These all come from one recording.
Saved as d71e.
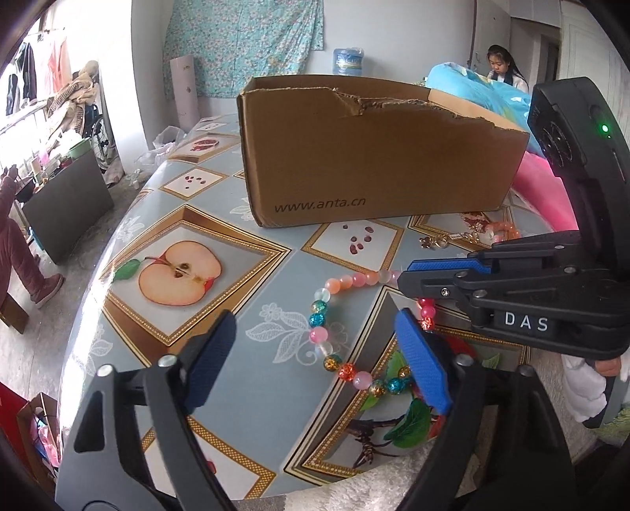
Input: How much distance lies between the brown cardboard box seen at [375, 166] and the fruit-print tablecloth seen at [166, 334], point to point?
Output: roughly 19.8 centimetres
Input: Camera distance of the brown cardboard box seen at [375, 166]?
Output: roughly 18.1 centimetres
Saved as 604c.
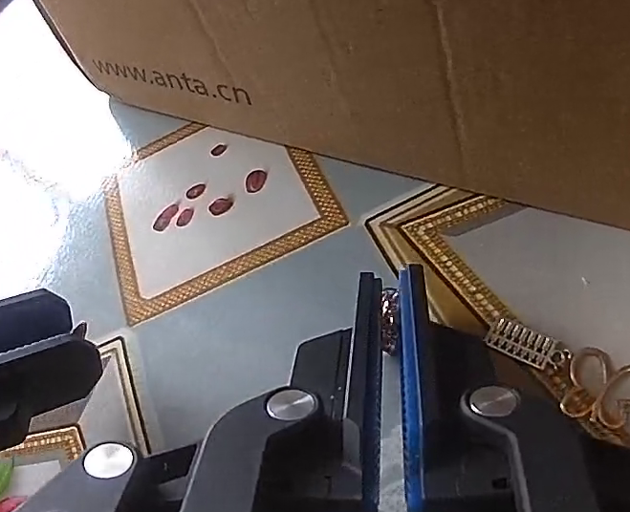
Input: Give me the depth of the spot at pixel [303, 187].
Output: roughly 16.9 centimetres
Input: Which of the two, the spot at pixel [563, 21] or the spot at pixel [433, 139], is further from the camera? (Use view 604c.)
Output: the spot at pixel [433, 139]
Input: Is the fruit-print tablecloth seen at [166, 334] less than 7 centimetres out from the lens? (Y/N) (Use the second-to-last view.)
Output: N
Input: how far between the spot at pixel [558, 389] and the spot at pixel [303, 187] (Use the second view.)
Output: roughly 9.0 centimetres
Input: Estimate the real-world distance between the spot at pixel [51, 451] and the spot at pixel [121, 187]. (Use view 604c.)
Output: roughly 9.1 centimetres
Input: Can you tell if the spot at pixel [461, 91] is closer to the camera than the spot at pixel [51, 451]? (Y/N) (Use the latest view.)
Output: Y
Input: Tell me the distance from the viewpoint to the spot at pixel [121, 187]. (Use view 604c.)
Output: roughly 19.3 centimetres
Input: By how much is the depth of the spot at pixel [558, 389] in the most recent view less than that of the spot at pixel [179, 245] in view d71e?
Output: 7.1 centimetres
